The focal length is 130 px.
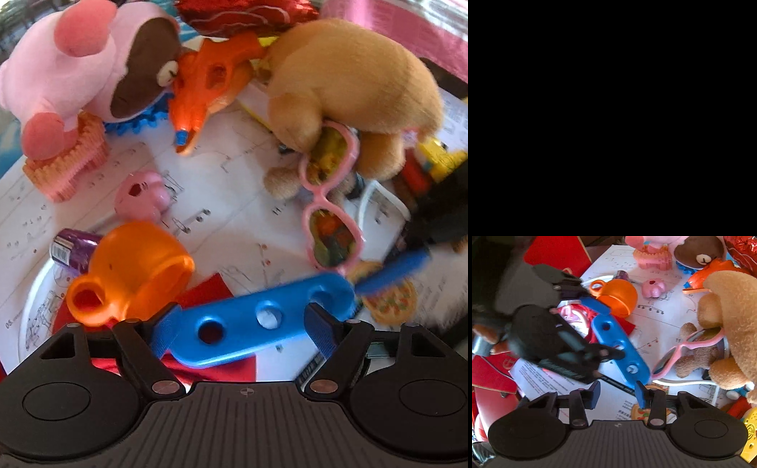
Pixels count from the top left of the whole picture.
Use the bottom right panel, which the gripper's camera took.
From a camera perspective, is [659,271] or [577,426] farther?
[659,271]

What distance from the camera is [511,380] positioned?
29.8 centimetres

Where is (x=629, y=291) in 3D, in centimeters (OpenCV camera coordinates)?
(1.9, -10.0, 20.3)

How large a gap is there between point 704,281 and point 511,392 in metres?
0.515

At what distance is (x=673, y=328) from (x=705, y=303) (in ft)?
0.296

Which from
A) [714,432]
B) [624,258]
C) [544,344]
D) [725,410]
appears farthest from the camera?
[624,258]

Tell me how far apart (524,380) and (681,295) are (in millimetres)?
371

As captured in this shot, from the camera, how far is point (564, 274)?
0.110 metres

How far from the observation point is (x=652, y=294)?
23.0 cm

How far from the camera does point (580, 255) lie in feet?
1.005

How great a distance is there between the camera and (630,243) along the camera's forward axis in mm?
180

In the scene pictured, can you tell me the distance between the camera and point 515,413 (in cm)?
5.2

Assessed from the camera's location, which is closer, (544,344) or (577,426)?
(577,426)

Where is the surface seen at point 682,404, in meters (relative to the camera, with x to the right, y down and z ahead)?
(0.038, 0.031, 0.069)

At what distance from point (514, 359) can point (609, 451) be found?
35.6 centimetres

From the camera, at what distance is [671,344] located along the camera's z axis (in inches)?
8.06

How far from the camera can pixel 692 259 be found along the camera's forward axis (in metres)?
0.177
